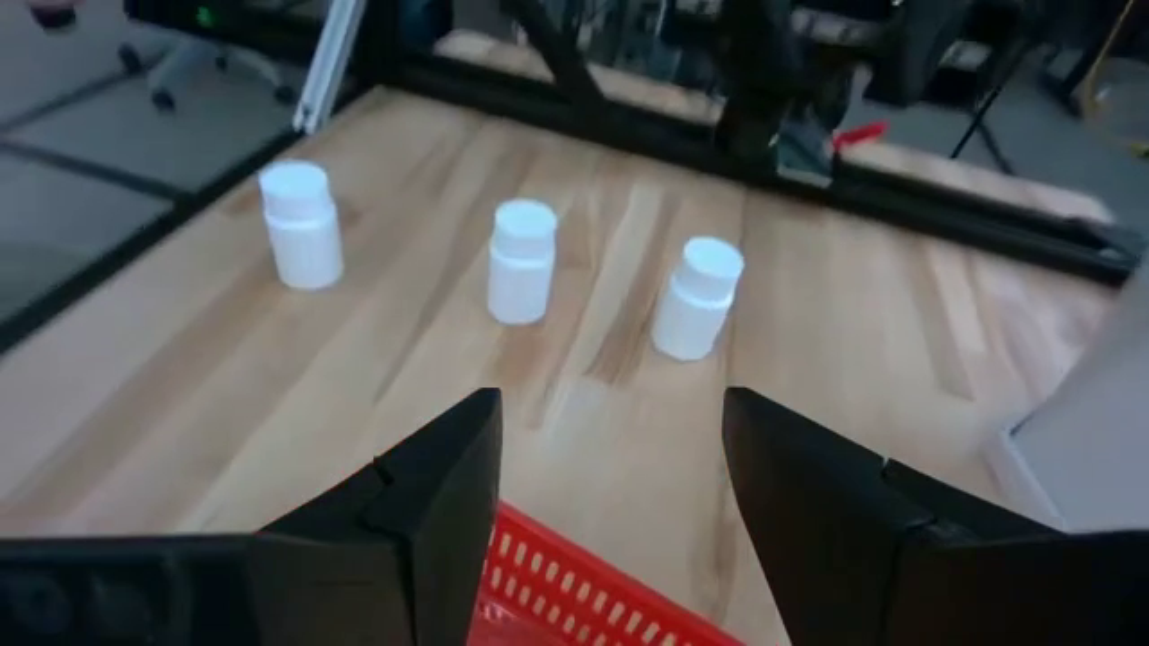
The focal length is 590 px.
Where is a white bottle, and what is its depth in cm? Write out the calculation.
Pixel: (695, 302)
Opposite edges: (673, 355), (722, 240)
Apparent span = √((722 − 673)² + (355 − 240)²) = 125 px
Physical span ≈ 7.7 cm
Distance from the camera = focal length × physical span / apparent span = 590 × 7.7 / 125 = 36.3 cm
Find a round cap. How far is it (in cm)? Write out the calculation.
Pixel: (525, 216)
Opposite edges: (496, 225), (553, 233)
Apparent span = √((553 − 496)² + (233 − 225)²) = 58 px
Physical span ≈ 3.2 cm
Distance from the camera = focal length × physical span / apparent span = 590 × 3.2 / 58 = 32.6 cm
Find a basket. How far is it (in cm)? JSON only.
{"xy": [557, 598], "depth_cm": 22.9}
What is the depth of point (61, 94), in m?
2.17
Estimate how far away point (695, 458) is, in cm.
31.8
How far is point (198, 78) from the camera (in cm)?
240.4
